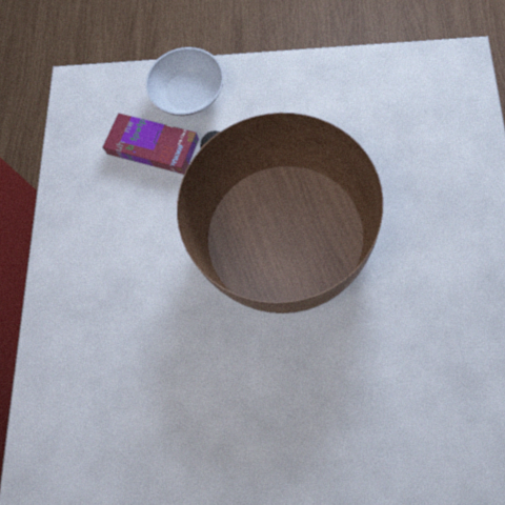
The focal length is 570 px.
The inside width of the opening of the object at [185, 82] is 0.11 m.
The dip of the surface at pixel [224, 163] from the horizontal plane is 82°.
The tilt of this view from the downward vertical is 20°.
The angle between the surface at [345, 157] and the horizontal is 84°.
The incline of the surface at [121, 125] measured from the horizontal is 0°.
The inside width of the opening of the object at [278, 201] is 0.24 m.
